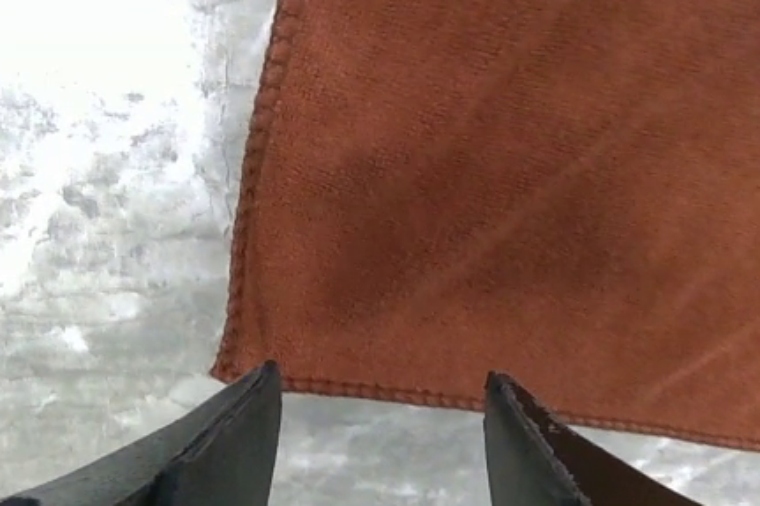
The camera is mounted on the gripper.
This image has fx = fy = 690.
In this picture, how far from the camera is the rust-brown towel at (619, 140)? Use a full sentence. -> The estimated depth of the rust-brown towel from the camera is 16.1 centimetres.
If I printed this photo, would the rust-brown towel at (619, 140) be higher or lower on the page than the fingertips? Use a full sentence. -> In the photo, the rust-brown towel at (619, 140) appears higher than the fingertips.
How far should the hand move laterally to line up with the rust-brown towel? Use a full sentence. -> With respect to the gripper tips, the lateral displacement of the rust-brown towel is 5.5 centimetres to the right.
